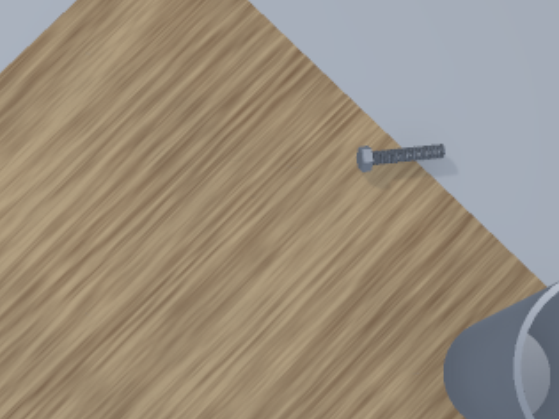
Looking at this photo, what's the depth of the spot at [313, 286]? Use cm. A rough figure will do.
43 cm.
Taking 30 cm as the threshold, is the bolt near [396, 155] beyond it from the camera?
Yep.
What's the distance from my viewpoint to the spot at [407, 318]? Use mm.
439 mm.
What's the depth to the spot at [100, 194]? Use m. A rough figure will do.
0.43 m.
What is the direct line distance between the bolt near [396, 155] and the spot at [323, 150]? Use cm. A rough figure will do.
4 cm.
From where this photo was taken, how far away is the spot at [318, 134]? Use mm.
454 mm.
